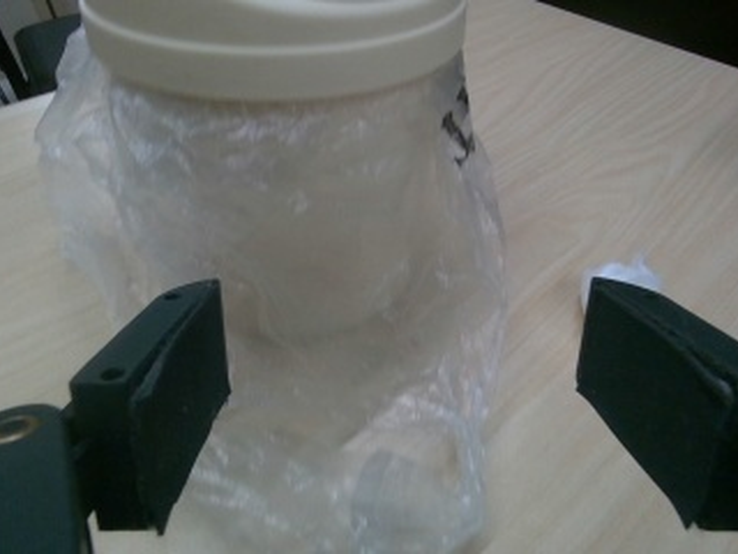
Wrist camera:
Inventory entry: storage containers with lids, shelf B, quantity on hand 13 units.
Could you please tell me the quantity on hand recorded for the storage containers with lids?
The recorded quantity on hand is 13 units.
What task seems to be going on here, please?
Reaching to grasp a plastic-wrapped container
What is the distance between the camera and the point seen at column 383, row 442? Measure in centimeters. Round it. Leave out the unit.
20
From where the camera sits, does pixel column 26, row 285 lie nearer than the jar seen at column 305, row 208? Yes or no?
no
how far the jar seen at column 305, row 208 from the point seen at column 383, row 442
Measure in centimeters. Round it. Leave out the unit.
10
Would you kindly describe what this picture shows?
Two dark gripper fingers are in front of a pale-lidded container with crinkled clear plastic around it on a light wood-grain table, with a small white crumpled item to the right.
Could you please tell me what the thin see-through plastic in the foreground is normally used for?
Thin clear plastic like this is normally used for wrapping or holding items to keep them clean and protected.
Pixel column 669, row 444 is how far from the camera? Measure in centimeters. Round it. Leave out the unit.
8
